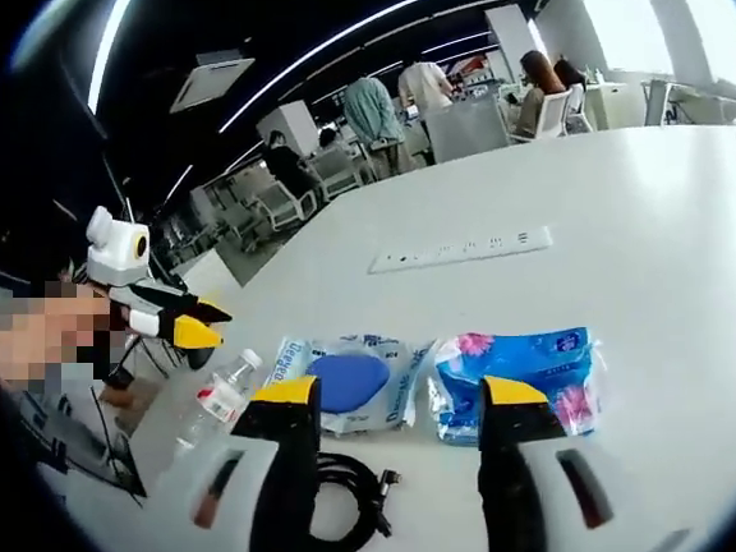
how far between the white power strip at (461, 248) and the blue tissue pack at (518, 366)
about 23.2 centimeters
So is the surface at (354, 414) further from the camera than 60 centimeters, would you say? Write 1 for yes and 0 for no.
0
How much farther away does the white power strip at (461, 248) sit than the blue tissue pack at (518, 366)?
about 19.5 centimeters
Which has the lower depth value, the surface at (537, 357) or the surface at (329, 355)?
the surface at (537, 357)
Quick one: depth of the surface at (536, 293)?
about 25.8 centimeters
